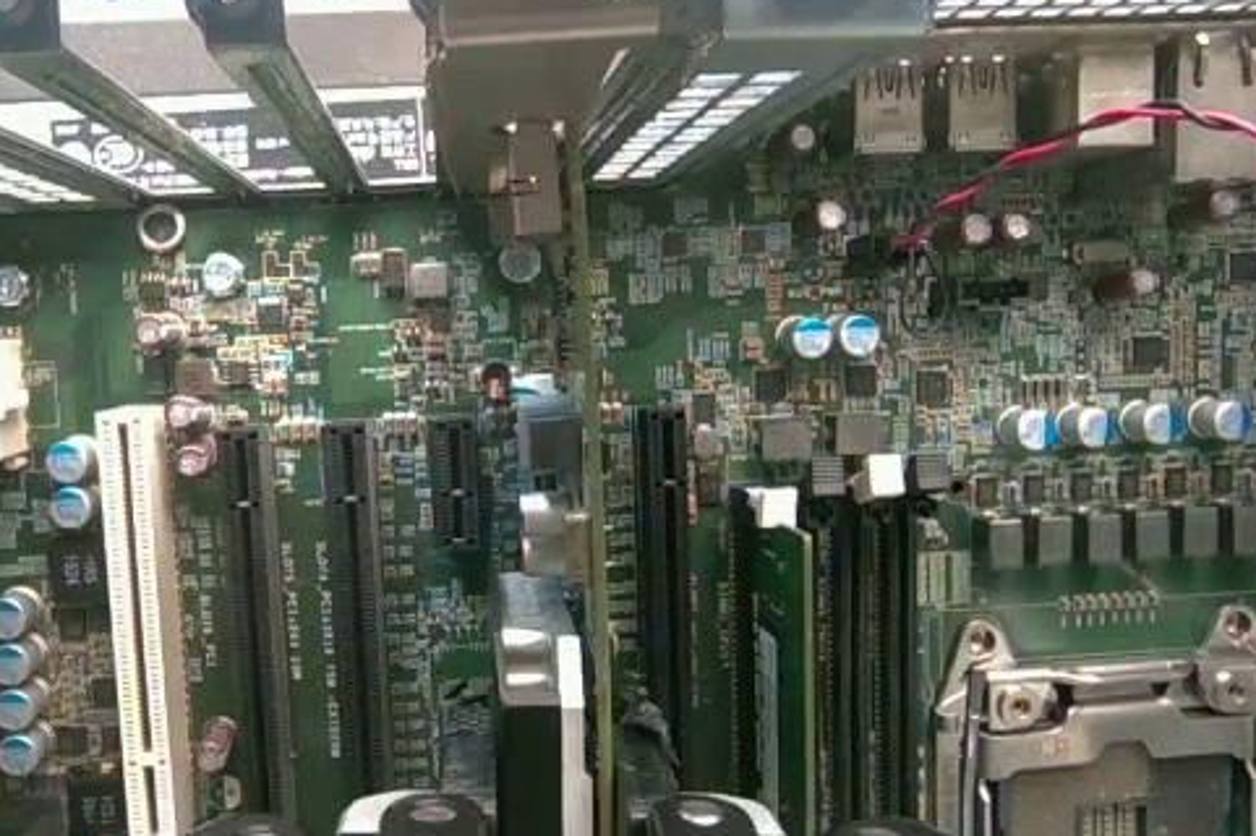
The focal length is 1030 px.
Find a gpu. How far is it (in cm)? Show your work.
Pixel: (547, 819)
Endpoints: (498, 795), (592, 792)
Size in the image = √((592 - 498)² + (795 - 792)²) = 94 px
Physical size ≈ 1.2 cm
Depth = focal length · physical size / size in the image = 1030 · 1.2 / 94 = 13.1 cm
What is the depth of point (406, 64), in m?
0.202
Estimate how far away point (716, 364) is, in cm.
20.6
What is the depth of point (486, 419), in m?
0.205
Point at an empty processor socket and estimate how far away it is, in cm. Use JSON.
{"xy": [1111, 792], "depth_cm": 21.4}
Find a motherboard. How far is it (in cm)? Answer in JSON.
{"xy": [1129, 301], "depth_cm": 20.9}
